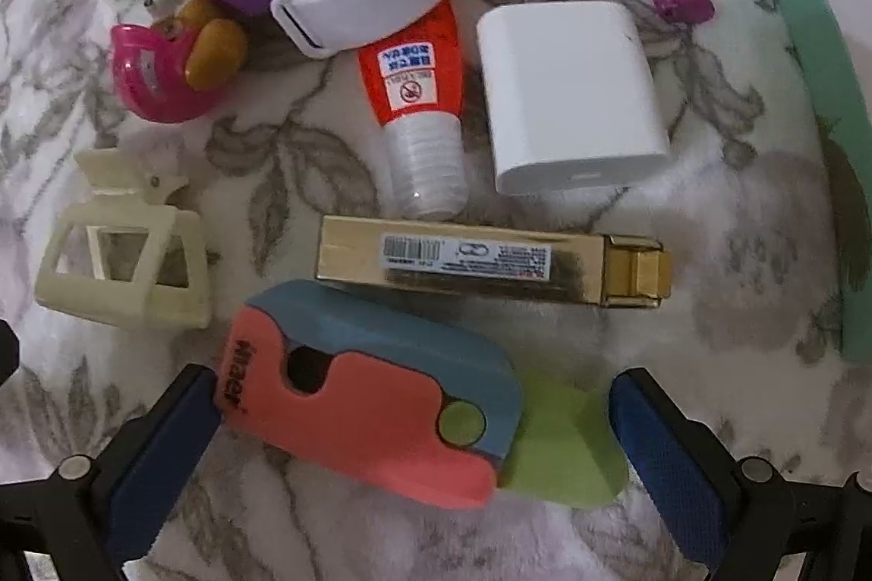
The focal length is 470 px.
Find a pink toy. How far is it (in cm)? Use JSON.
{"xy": [147, 58], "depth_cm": 10.6}
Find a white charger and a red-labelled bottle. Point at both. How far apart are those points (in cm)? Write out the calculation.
White charger: at (574, 113), depth ≈ 9.5 cm
Red-labelled bottle: at (413, 68), depth ≈ 10.9 cm
Gap across the image ≈ 3.8 cm
Depth gap = 10.9 - 9.5 = 1.4 cm
Distance = √(gap across the image² + depth gap²) = √(3.8² + 1.4²) = 4.0 cm
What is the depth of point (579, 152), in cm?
9.4
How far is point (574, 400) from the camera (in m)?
0.101
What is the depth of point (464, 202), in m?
0.112
